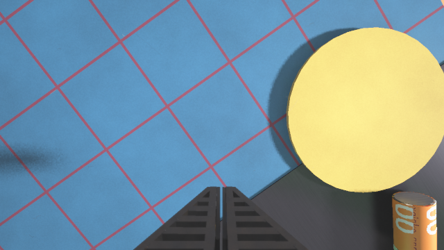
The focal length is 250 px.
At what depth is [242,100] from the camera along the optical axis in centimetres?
15.0

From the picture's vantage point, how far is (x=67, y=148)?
0.150 m

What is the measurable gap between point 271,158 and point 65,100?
5.05 inches

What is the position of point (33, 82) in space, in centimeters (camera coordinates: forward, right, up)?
(14.5, -11.0, 2.4)

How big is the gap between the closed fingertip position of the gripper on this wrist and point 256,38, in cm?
9.2

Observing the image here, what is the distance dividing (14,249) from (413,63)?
0.881 ft

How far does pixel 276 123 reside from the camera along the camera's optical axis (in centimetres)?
15.3

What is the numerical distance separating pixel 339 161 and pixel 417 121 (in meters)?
0.053

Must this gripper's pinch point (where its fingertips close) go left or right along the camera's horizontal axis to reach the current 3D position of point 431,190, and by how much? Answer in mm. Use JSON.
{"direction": "right", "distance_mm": 136}

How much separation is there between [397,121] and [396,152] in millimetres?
20

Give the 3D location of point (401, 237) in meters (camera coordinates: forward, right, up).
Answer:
(0.149, 0.108, -0.067)

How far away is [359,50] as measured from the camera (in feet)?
0.474

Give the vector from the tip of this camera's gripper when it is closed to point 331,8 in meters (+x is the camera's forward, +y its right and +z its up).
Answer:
(0.037, 0.064, 0.099)

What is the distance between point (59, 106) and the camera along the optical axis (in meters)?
0.147

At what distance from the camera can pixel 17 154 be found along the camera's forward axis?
0.488 feet

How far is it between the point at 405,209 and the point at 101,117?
186mm

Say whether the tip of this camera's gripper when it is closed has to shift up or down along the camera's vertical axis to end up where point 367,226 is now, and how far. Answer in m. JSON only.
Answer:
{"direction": "down", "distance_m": 0.035}

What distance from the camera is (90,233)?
0.513 ft

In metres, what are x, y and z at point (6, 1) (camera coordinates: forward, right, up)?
(0.139, -0.120, 0.069)

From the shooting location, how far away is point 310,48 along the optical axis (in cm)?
14.8

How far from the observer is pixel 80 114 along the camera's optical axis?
0.148 metres

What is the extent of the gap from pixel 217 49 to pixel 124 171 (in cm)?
9.3
